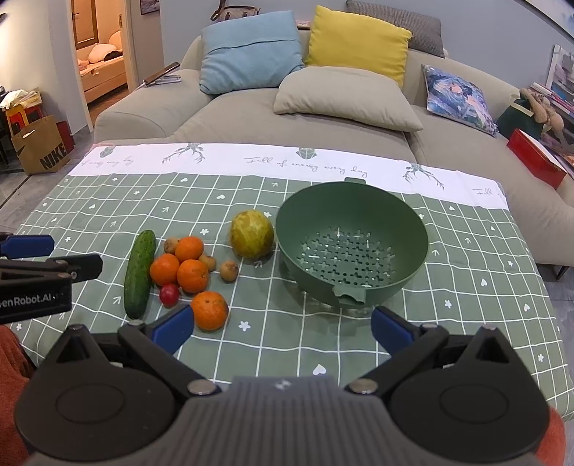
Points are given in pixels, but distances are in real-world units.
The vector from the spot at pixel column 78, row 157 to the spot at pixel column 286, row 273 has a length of 77.6 inches.
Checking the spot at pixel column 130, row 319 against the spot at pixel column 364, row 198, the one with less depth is the spot at pixel column 130, row 319.
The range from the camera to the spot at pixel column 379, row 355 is 11.1 inches.
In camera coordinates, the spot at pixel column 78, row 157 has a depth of 59.3 inches.
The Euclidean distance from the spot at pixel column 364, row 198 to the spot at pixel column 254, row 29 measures 40.9 inches.
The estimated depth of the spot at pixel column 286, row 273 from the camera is 14.7 inches.
